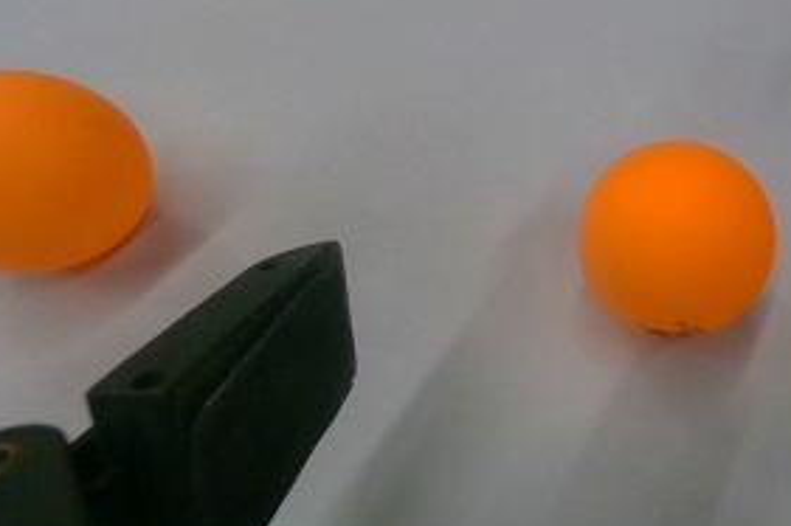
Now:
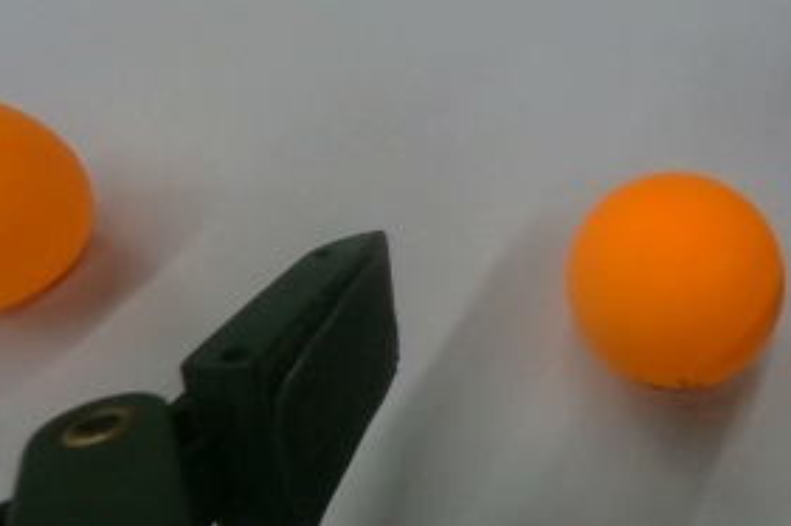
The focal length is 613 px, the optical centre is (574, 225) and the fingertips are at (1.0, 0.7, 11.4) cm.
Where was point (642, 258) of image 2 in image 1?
[646, 213]
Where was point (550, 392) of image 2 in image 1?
[562, 349]
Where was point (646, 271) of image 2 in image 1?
[649, 225]
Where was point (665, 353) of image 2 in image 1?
[668, 299]
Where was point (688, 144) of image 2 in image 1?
[691, 131]
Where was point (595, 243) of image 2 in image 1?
[603, 206]
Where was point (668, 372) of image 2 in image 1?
[670, 317]
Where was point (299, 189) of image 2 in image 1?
[331, 169]
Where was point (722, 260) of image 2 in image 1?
[718, 214]
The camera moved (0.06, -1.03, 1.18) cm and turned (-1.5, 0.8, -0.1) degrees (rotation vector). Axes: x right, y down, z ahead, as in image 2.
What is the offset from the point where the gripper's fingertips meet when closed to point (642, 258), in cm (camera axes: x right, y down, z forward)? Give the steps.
Same point in image 1: (646, 213)
Lens distortion: small
With the camera's turn undone = (646, 213) rotated by (1.5, -0.8, 0.1) degrees = (637, 197)
Parallax in y = 197 - 258 = -61 px
Pixels from centre = 197 - 225 = -28 px
Depth = (focal length * move down - pixels from centre * move ahead) / parallax = (613 * (-1.03) - (-28) * 1.18) / (-61) = (-631.39 - (-33.04)) / (-61) = -598.35 / (-61) = 9.8 cm
Right of the camera = (x - centre x) * depth / focal length = (642 - 574) * 9.8 / 613 = 1.1 cm
Down from the camera = (y - centre y) * depth / focal length = (258 - 225) * 9.8 / 613 = 0.5 cm
From the fingertips = (right, down, depth) - fingertips = (1.1, 0.5, 9.8) - (1.0, 0.7, 11.4) = (0.1, -0.2, -1.6) cm
Between the fingers? yes
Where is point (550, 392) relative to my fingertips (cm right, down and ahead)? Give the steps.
Same point in image 1: (562, 349)
Lens distortion: small
With the camera's turn undone = (562, 349) rotated by (1.5, -0.8, 0.1) degrees = (553, 332)
Parallax in y = 332 - 392 = -60 px
Pixels from centre = 332 - 225 = 107 px
Depth = (focal length * move down - pixels from centre * move ahead) / parallax = (613 * (-1.03) - 107 * 1.18) / (-60) = (-631.39 - 126.26) / (-60) = -757.65 / (-60) = 12.6 cm
Right of the camera = (x - centre x) * depth / focal length = (550 - 574) * 12.6 / 613 = -0.5 cm
Down from the camera = (y - centre y) * depth / focal length = (392 - 225) * 12.6 / 613 = 3.4 cm
From the fingertips = (right, down, depth) - fingertips = (-0.5, 3.4, 12.6) - (1.0, 0.7, 11.4) = (-1.5, 2.7, 1.2) cm
Between the fingers? no
